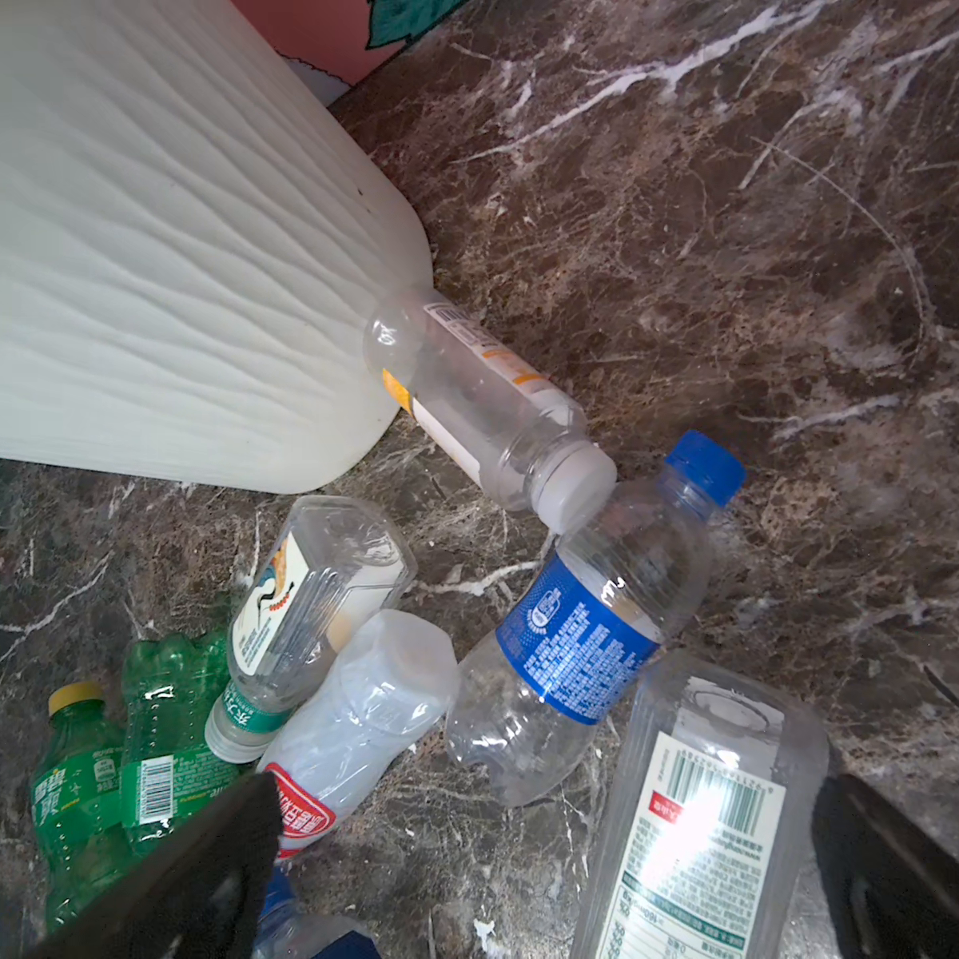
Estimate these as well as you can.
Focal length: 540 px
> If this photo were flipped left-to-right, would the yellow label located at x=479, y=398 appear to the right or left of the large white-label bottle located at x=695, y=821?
right
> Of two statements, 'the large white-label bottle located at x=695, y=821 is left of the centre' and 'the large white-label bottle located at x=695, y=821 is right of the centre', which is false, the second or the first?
the first
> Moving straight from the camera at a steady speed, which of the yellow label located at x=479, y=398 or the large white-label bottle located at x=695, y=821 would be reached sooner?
the large white-label bottle
